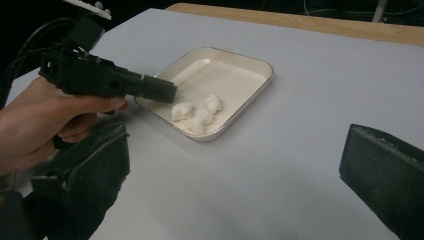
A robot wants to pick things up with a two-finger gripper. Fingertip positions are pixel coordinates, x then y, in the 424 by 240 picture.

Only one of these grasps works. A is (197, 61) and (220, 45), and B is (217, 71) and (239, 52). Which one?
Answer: B

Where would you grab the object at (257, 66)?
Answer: [[226, 73], [250, 56]]

